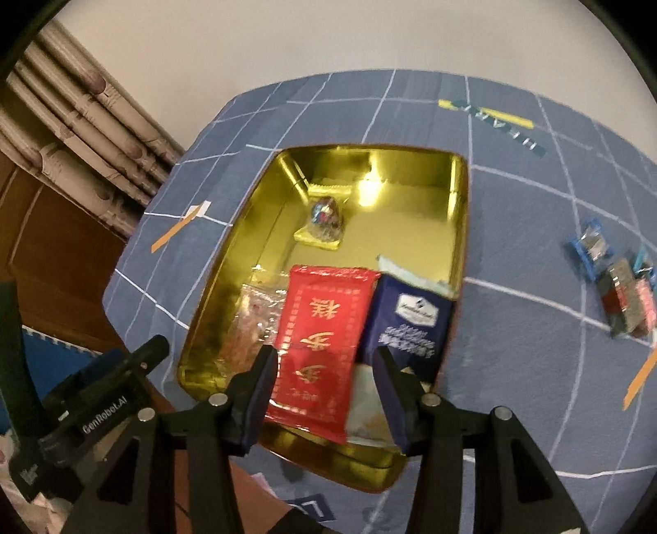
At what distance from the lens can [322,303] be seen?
6.10 inches

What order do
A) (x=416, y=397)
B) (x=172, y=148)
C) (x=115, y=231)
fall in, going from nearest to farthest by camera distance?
1. (x=416, y=397)
2. (x=115, y=231)
3. (x=172, y=148)

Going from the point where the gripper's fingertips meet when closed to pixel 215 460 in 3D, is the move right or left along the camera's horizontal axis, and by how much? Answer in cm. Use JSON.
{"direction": "left", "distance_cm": 2.9}

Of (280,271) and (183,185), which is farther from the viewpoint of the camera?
(183,185)

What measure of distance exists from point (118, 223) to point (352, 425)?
103.6cm

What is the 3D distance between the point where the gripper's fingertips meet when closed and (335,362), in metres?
0.012

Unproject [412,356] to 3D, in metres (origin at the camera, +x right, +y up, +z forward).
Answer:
(0.055, -0.045, 0.145)

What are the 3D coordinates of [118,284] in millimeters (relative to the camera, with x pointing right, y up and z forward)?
(-370, -1, 345)

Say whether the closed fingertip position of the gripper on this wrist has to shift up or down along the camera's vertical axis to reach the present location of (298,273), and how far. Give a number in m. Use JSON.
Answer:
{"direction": "up", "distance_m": 0.044}

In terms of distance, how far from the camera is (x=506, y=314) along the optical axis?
0.151 m

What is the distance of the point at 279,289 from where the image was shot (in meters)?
0.194

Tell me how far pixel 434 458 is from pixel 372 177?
230 millimetres

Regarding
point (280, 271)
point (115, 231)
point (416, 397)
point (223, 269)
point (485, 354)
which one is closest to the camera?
point (416, 397)

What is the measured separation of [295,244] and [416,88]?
310 mm

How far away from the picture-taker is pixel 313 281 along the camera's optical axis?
0.164m

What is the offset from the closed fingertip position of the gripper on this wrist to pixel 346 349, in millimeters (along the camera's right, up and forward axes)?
(12, 0, 10)

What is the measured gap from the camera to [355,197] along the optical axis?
231 millimetres

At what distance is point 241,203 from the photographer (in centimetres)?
28.7

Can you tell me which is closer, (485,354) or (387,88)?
(485,354)

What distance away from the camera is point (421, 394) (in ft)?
0.258

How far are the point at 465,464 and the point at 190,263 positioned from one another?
332 millimetres

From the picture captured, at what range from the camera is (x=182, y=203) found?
34.7 centimetres

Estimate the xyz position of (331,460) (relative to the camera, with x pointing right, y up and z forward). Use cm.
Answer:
(0.5, -11.4, 13.5)

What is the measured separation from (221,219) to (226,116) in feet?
1.122

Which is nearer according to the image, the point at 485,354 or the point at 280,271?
the point at 485,354

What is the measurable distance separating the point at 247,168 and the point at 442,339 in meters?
0.305

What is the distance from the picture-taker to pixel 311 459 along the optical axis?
12.7cm
